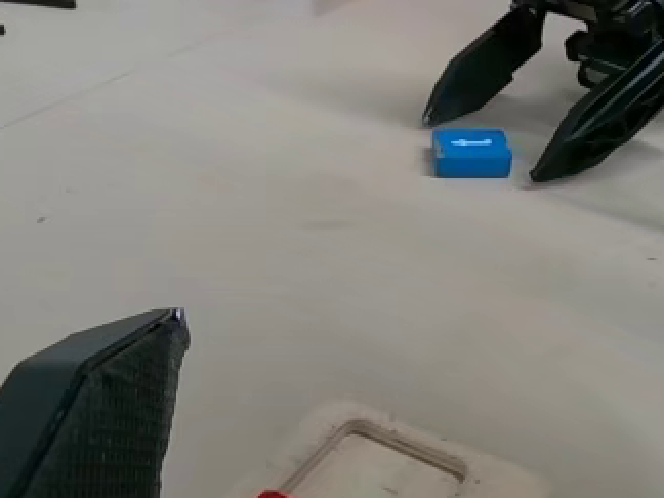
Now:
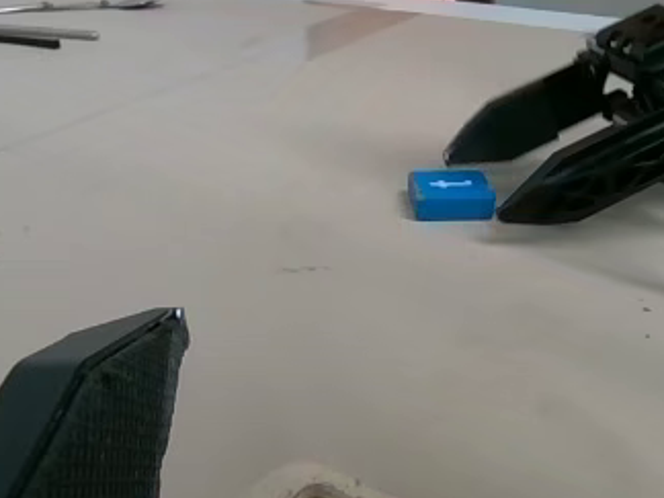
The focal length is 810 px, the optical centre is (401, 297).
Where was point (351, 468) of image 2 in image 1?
[384, 405]
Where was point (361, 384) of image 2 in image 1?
[389, 330]
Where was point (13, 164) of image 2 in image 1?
[46, 128]
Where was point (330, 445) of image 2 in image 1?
[364, 386]
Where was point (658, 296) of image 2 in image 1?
[662, 244]
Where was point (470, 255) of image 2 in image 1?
[485, 208]
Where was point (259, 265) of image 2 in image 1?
[288, 222]
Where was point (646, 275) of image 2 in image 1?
[650, 225]
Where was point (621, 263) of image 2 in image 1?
[627, 214]
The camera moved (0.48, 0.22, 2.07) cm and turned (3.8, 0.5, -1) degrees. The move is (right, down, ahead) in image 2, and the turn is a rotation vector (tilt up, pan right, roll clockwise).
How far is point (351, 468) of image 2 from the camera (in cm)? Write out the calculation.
In image 1: (384, 405)
Lens distortion: small
Without the rotation = (384, 405) rotated by (-3.8, -0.5, 1) degrees = (374, 460)
Parallax in x = 374 - 351 = 23 px
Pixels from centre = 374 - 401 = -27 px
Depth = (focal length · move right - pixels from centre · move ahead) / parallax = (810 · 0.48 - (-27) · 2.07) / 23 = (388.8 - (-55.89)) / 23 = 444.69 / 23 = 19.3 cm
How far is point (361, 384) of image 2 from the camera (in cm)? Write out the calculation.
In image 1: (389, 330)
Lens distortion: small
Without the rotation = (389, 330) rotated by (-3.8, -0.5, 1) degrees = (381, 384)
Parallax in x = 381 - 361 = 20 px
Pixels from centre = 381 - 401 = -20 px
Depth = (focal length · move right - pixels from centre · move ahead) / parallax = (810 · 0.48 - (-20) · 2.07) / 20 = (388.8 - (-41.4)) / 20 = 430.2 / 20 = 21.5 cm
